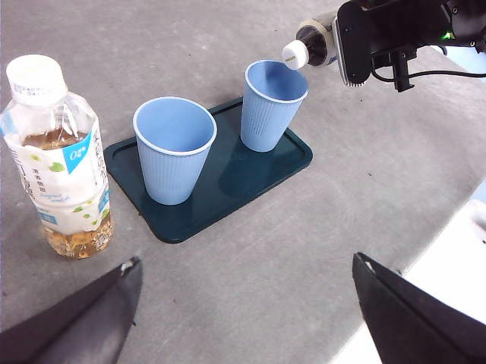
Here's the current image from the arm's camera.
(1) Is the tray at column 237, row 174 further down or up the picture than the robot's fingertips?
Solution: up
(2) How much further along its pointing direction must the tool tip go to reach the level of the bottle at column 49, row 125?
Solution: about 4.9 inches
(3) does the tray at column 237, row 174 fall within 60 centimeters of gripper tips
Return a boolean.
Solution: true
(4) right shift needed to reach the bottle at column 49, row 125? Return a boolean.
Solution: false
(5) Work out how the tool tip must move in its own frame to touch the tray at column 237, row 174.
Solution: left: 0.7 inches / down: 3.3 inches / forward: 13.4 inches
